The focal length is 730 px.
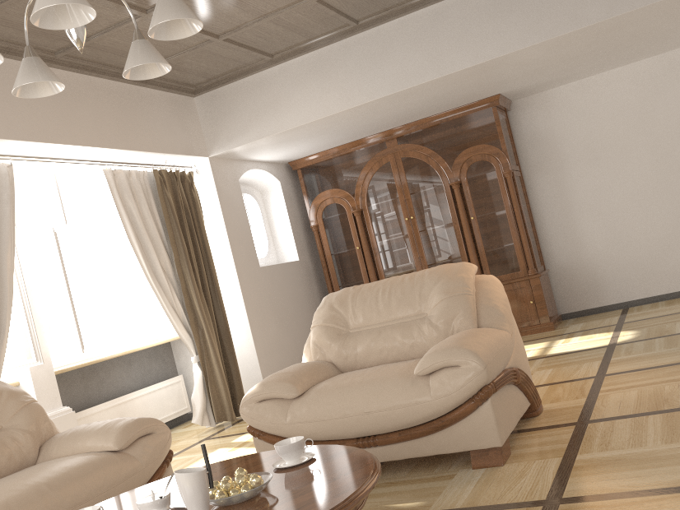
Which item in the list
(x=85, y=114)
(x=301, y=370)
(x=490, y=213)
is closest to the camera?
(x=301, y=370)

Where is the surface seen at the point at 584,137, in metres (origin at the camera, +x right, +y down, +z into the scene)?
(2.42, -1.16, 7.17)

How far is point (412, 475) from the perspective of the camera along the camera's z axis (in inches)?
132

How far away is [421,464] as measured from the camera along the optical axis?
11.4ft

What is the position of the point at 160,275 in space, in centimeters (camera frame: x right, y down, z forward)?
(-144, 16, 592)

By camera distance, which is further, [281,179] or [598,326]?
[281,179]

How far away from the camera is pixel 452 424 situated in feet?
10.6

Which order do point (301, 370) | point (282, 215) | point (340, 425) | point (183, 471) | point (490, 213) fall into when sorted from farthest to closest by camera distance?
point (282, 215) > point (490, 213) > point (301, 370) > point (340, 425) > point (183, 471)

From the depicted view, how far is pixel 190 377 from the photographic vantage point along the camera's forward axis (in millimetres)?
6891

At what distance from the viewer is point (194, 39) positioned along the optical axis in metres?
5.37

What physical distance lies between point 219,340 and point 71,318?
1439mm

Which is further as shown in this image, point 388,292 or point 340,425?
point 388,292

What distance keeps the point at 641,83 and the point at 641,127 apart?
1.38 feet

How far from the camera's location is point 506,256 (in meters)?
7.02

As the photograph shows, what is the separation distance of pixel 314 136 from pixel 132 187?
5.79 ft

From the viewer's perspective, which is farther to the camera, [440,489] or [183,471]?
[440,489]

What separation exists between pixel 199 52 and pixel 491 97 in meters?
2.81

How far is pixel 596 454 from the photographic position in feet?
9.75

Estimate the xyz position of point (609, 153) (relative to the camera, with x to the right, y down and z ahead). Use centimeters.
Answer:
(264, -100, 708)

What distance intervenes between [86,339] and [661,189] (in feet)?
17.9

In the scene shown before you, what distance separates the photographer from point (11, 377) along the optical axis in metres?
5.12

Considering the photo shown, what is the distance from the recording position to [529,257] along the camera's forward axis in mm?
6900

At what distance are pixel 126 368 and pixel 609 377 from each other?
403cm
